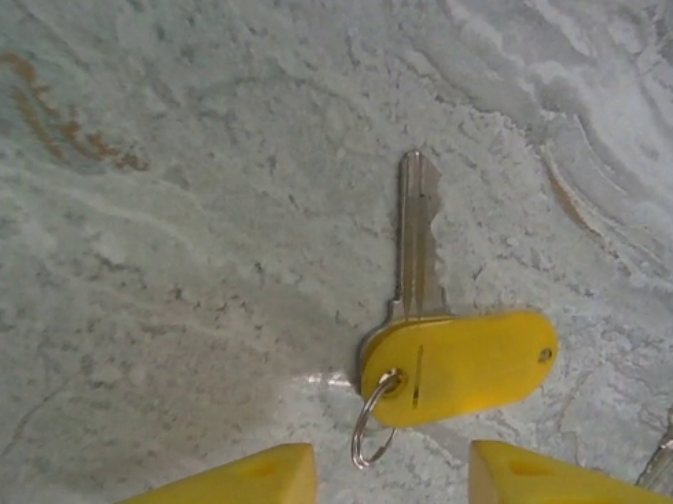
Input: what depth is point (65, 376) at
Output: 8.9 centimetres.
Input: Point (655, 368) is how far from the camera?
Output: 13.6 centimetres.
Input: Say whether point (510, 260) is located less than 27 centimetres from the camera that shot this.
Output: Yes.
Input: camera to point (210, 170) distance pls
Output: 8.8 centimetres.
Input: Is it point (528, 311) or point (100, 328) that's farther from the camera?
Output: Point (528, 311).
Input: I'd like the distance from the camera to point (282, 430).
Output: 10.5 centimetres.
